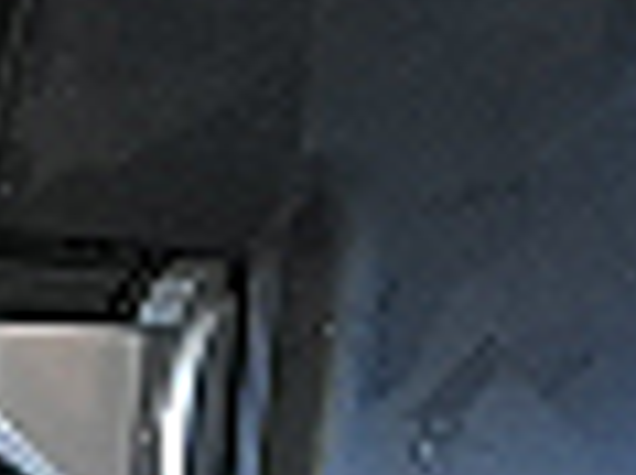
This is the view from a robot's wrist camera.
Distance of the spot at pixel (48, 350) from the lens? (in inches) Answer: 11.3
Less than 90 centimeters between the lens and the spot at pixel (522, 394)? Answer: yes
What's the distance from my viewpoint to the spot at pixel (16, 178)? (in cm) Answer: 49.8
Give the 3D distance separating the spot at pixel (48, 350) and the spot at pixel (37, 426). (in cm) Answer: 2.4
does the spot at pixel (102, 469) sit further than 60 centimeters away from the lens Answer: no
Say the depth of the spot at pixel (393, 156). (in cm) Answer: 42.6
